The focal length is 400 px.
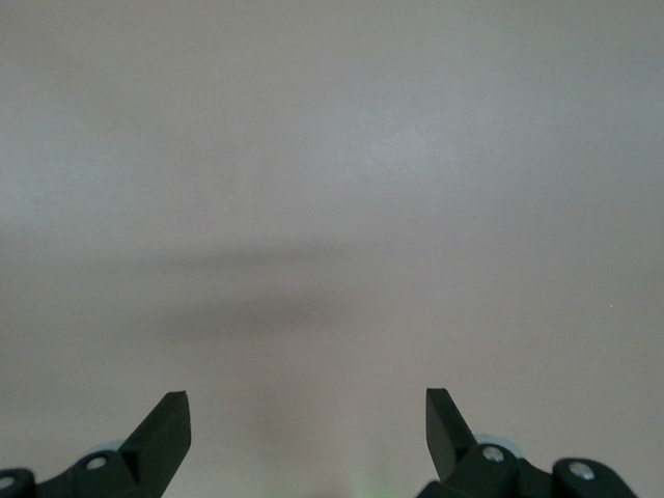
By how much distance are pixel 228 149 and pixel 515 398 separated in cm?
59.9

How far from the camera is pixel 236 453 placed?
2.219ft

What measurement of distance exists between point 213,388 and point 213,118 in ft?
1.403

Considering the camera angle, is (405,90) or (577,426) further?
(577,426)

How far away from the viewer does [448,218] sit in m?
0.604

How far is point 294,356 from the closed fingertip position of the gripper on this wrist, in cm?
49.8

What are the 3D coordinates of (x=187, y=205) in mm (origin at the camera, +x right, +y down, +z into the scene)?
(-225, -68, 613)

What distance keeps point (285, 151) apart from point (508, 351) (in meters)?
0.466

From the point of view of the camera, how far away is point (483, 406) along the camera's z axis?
2.132 ft

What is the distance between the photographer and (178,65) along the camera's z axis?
0.580 meters

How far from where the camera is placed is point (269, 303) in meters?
0.634

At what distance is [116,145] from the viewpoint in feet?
1.971

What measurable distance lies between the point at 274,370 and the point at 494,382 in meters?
0.355

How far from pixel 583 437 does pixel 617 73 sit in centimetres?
56.6

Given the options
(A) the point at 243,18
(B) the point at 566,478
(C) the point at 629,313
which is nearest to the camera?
(B) the point at 566,478

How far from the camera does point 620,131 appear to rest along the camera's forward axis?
0.576m

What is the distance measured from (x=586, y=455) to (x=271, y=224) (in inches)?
25.22

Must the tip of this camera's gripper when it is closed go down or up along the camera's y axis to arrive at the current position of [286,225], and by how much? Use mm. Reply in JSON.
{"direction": "up", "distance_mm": 98}

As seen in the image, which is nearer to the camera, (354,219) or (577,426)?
(354,219)

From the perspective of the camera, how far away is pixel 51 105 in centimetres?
59.4

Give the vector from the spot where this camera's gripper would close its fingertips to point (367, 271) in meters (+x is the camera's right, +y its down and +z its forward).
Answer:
(0.062, -0.028, 0.457)

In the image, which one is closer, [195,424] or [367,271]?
[367,271]

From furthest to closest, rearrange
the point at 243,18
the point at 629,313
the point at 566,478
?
the point at 629,313
the point at 243,18
the point at 566,478

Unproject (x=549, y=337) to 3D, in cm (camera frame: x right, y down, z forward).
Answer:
(33.9, 13.7, 62.9)

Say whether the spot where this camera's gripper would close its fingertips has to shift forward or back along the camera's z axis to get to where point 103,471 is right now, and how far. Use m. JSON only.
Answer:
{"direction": "back", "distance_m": 0.063}

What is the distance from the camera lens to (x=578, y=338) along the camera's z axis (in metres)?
0.628

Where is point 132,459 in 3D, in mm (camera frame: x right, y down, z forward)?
(-58, 60, 114)
